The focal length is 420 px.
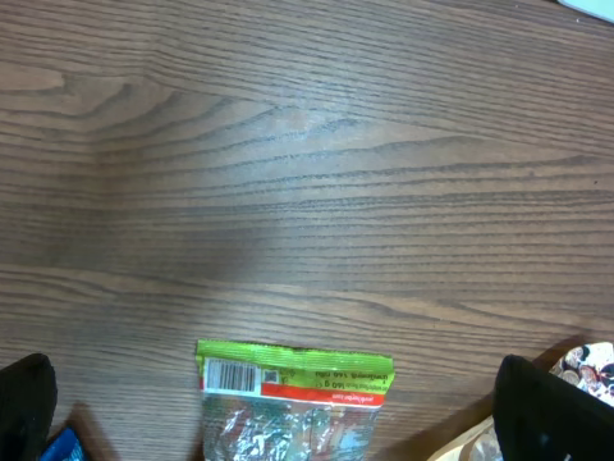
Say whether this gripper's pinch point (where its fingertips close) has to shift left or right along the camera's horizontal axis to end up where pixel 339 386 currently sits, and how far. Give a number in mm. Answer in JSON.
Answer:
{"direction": "right", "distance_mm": 32}

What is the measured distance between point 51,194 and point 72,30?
0.100 m

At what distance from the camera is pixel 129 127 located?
0.251 m

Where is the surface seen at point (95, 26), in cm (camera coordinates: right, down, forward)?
(-12.8, -12.3, 23.8)

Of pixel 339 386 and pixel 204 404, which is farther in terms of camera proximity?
pixel 339 386

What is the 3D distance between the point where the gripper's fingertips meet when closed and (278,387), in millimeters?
194

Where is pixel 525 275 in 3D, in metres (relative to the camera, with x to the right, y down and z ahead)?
(0.164, 0.034, 0.330)

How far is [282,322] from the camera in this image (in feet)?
0.964

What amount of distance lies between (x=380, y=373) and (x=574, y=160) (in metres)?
0.212

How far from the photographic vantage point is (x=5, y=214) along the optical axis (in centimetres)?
24.3

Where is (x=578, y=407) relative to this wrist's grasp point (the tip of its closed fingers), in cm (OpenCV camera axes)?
(5.5, -0.5, -2.2)

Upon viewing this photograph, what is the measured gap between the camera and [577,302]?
344 millimetres

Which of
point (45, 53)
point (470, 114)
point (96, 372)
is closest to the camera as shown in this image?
point (45, 53)

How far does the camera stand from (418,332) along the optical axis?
1.045 ft

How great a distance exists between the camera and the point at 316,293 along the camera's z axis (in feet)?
0.971

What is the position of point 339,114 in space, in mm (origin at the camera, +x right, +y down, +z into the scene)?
(21, -77, 279)

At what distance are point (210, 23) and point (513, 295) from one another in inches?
11.43

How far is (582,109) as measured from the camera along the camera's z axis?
317 millimetres

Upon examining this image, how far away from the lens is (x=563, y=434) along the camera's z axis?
0.237ft

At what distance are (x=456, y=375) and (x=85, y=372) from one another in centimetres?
27.4

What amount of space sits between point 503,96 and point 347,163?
0.396 ft

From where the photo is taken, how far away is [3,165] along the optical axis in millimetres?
238

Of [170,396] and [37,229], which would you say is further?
[170,396]

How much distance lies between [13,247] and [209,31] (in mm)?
185

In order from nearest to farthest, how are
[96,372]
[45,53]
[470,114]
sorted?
[45,53] → [96,372] → [470,114]

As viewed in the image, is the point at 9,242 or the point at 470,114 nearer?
the point at 9,242

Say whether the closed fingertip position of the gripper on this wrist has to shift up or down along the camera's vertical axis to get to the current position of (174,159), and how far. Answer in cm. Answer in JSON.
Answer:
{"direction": "up", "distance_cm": 8.0}
